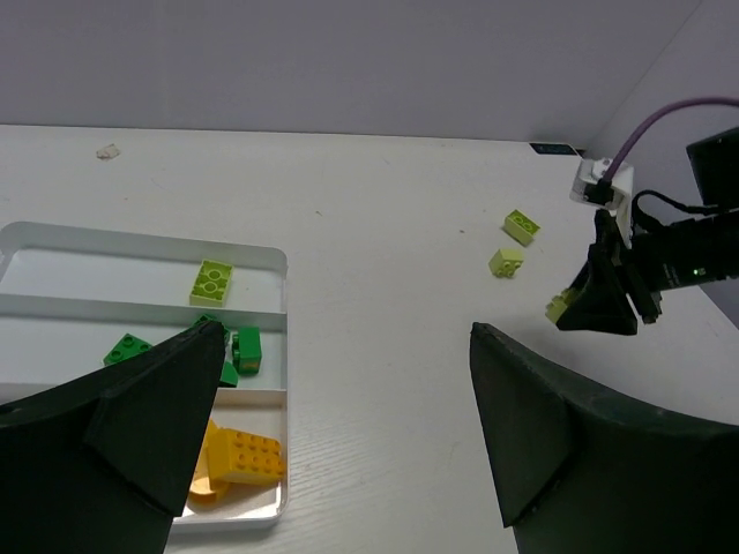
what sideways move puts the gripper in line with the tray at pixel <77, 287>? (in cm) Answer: Something like 26.7 centimetres left.
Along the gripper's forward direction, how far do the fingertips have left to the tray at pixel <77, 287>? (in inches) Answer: 7.3 inches ahead.
